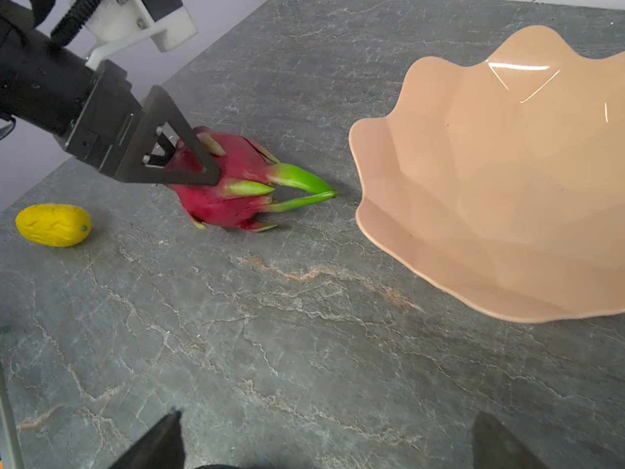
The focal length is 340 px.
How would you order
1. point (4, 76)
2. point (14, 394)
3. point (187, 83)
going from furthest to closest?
point (187, 83)
point (14, 394)
point (4, 76)

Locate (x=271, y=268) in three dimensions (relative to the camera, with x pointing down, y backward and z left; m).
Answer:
(0.030, -0.320, 0.038)

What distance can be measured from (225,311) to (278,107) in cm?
28.0

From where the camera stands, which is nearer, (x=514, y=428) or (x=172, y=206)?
(x=514, y=428)

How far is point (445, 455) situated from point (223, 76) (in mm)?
573

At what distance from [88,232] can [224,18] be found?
50.7 cm

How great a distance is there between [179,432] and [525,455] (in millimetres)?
93

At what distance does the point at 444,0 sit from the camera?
48.4 centimetres

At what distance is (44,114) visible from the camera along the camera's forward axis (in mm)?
241

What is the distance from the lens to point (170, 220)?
1.330 feet

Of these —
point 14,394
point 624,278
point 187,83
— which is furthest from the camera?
point 187,83

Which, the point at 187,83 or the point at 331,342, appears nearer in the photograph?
the point at 331,342

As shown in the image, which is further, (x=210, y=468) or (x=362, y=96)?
(x=362, y=96)

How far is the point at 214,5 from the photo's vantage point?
2.258 feet

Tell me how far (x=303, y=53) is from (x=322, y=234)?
337 millimetres

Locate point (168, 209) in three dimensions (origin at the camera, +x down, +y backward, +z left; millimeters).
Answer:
(-28, -417, 173)

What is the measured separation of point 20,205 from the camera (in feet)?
1.77

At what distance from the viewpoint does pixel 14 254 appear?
47.0 cm

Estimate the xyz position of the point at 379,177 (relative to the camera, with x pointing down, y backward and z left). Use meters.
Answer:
(-0.044, -0.279, -0.057)

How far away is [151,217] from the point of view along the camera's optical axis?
420 mm

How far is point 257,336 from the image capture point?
28.5cm

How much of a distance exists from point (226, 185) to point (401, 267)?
16.3cm

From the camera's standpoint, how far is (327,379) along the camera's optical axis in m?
0.25
